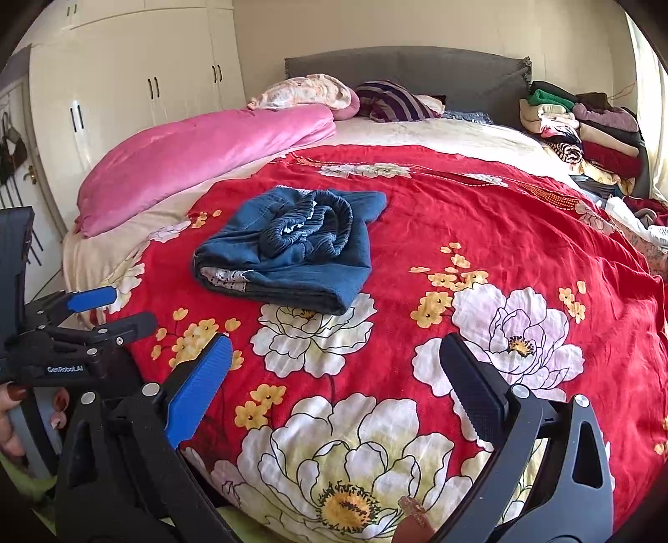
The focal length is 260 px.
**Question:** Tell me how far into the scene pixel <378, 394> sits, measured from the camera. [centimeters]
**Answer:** 16.7 centimeters.

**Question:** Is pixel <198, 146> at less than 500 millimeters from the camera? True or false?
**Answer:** False.

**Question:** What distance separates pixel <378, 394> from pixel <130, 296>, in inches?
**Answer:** 13.4 inches.

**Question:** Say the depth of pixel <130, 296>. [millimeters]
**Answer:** 278 millimeters.

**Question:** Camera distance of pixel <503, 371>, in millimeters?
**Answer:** 161 millimeters.

